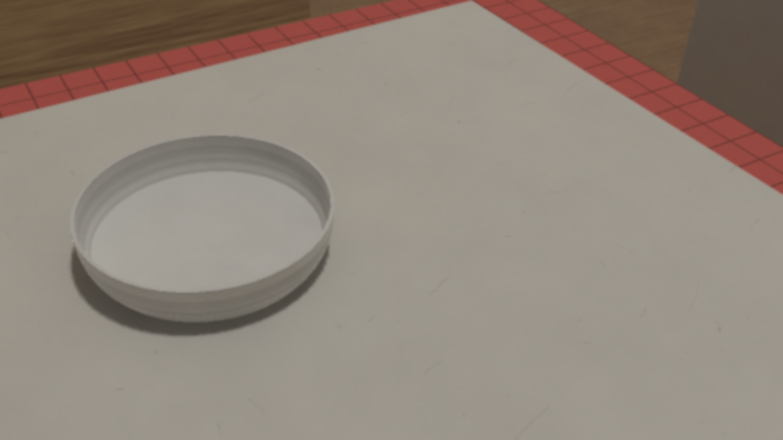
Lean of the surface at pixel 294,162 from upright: 5 deg
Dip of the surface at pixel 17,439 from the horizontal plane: 0 deg
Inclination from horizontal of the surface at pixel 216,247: 0 deg
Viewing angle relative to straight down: 52 deg
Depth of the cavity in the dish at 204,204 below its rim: 1.8 centimeters
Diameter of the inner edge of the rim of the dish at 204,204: 10.4 centimeters
